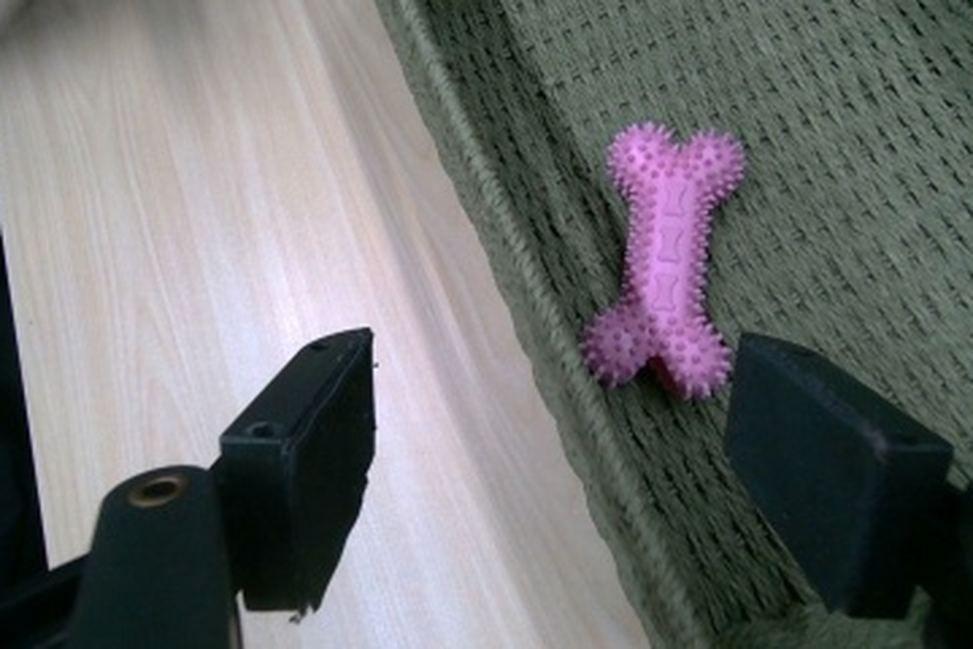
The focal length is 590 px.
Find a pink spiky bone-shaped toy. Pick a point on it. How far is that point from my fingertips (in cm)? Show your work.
Where the fingertips would meet: at (540, 358), depth ≈ 11.2 cm
Pink spiky bone-shaped toy: at (674, 179), depth ≈ 24.7 cm
Ahead = object depth - fingertip depth = 24.7 - 11.2 = 13.5 cm
Right of the fingertips ≈ 6.7 cm
Down from the fingertips ≈ -6.7 cm
Straight-line distance = sqrt(ahead^2 + right^2 + down^2) = sqrt(13.5^2 + 6.7^2 + (-6.7)^2) = 16.5 cm
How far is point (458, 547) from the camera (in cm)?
24.9
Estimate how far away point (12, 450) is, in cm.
35.7
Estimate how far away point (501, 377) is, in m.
0.266
